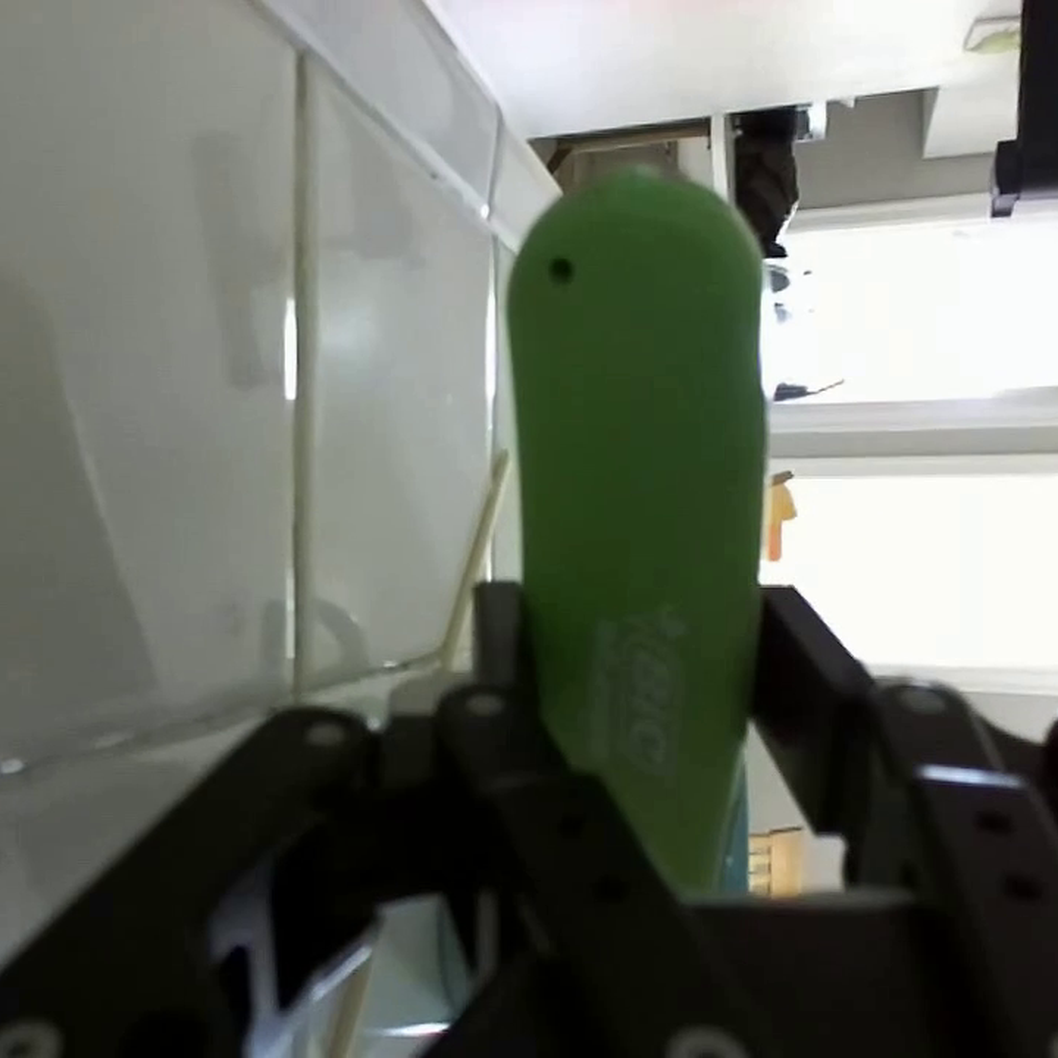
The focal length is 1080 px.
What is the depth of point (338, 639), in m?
0.197
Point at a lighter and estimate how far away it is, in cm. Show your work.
Location: (641, 428)
Edge pixels: (520, 538), (761, 529)
Apparent span = √((761 − 520)² + (538 − 529)²) = 241 px
Physical span ≈ 3.3 cm
Depth = focal length × physical span ÷ apparent span = 1080 × 3.3 ÷ 241 = 14.8 cm
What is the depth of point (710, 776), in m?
0.158
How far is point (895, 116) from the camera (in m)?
4.715
